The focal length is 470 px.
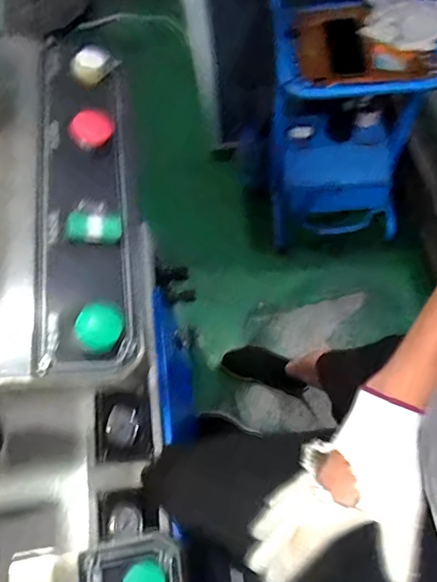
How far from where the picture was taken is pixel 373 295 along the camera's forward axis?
4.687 feet

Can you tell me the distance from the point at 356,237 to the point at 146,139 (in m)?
0.970

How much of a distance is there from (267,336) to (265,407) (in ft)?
0.830

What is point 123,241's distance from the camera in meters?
0.505

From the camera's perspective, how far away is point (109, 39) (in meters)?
2.216

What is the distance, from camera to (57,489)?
2.082 ft

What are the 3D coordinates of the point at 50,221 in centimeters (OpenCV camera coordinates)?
(-16.6, -6.9, 49.1)

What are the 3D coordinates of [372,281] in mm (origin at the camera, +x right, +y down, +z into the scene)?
(493, -27, 1443)

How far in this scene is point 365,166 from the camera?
1.411 metres

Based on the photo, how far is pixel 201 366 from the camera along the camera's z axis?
4.396 ft

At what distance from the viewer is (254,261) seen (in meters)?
1.559

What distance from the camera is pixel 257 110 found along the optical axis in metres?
1.596

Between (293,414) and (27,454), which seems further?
(293,414)

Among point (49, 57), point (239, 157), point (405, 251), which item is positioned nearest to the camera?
point (49, 57)

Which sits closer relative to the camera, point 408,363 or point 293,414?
point 408,363

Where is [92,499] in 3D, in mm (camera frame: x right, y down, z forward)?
(-161, 271, 613)

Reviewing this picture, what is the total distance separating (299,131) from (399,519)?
49.35 inches

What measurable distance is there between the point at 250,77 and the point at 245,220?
0.439 meters

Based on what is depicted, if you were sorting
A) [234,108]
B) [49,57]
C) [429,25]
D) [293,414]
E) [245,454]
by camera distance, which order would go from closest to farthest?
[49,57] → [245,454] → [429,25] → [293,414] → [234,108]

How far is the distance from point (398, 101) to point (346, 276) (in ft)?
1.726

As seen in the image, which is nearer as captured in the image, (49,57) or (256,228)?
(49,57)

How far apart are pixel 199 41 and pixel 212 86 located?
17.4cm

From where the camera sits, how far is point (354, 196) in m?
1.446
